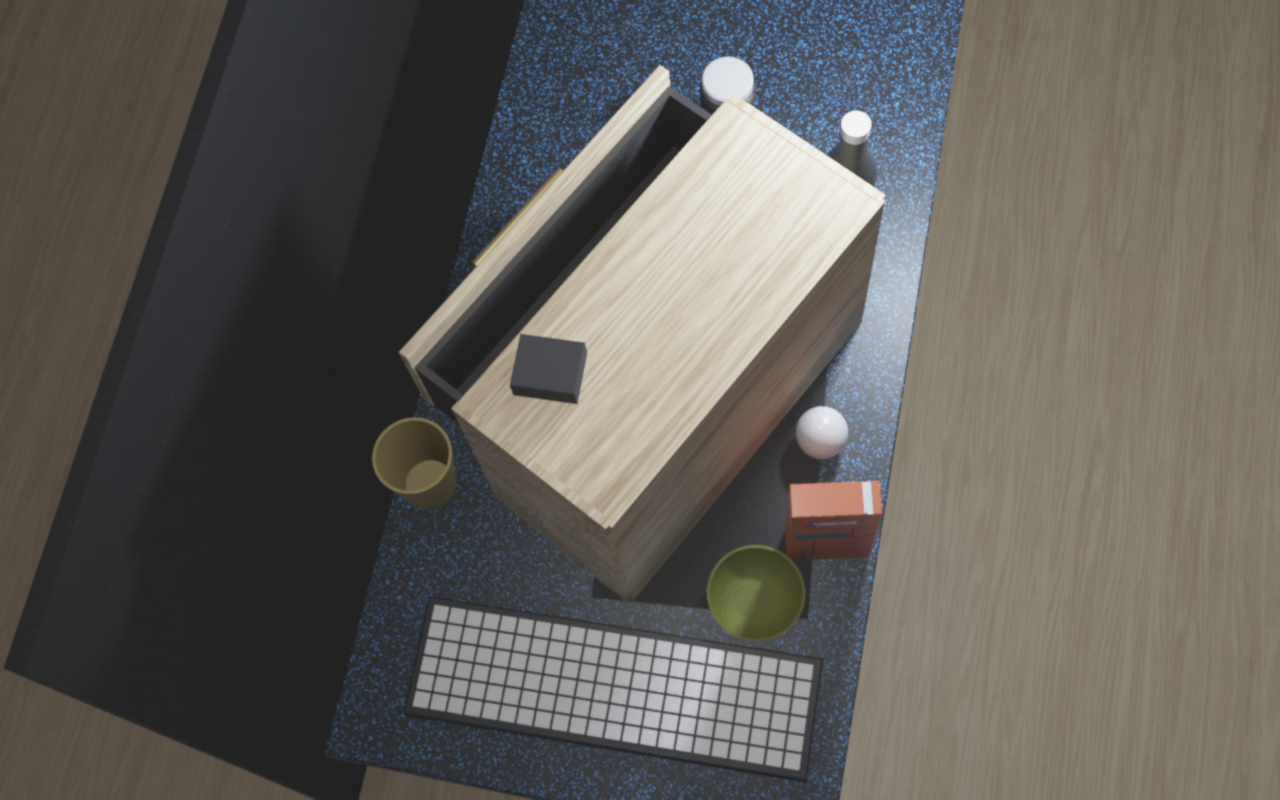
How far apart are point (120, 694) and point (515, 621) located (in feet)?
1.348

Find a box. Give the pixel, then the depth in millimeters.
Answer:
(832,520), 1586 millimeters

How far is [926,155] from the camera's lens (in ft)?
6.224

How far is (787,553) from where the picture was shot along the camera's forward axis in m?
1.709

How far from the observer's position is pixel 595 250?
5.060ft

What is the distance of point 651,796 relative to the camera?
1658mm

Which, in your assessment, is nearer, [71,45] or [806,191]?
[806,191]

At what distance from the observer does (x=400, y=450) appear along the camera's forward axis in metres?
1.750

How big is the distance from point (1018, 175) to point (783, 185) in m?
1.475

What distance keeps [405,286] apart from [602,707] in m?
0.893

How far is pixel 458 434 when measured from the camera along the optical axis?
5.937 feet

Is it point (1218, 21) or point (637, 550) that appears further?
point (1218, 21)

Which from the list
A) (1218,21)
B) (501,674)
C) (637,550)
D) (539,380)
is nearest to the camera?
(539,380)

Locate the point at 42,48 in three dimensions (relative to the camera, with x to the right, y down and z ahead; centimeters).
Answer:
(-118.3, -69.6, 312.6)

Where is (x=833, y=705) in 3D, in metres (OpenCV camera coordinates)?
(0.206, 0.325, 1.680)

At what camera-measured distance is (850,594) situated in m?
1.720

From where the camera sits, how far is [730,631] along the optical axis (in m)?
1.684

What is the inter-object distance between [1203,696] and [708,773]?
1238 mm
